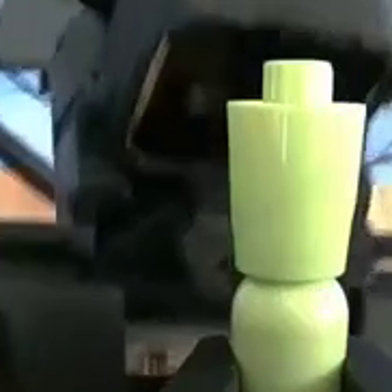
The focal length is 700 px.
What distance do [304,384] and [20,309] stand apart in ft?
0.18

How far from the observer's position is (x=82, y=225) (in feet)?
0.48

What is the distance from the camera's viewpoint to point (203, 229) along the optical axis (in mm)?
146

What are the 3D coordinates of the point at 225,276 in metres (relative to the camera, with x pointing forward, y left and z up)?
(0.145, -0.006, -0.017)

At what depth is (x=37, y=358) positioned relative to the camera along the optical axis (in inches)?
4.71

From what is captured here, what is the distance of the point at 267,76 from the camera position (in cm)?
9.2

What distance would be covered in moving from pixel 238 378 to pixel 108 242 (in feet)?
0.19

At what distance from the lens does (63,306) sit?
0.12 metres

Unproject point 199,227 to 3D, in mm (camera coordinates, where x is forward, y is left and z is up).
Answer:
(146, -1, -7)

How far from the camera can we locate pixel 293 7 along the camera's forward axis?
11.7 centimetres

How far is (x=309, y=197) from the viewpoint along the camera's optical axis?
8.8cm

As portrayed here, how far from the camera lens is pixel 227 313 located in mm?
145

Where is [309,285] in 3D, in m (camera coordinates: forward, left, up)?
(0.091, -0.015, -0.012)

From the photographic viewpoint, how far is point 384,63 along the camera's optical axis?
12.3 cm
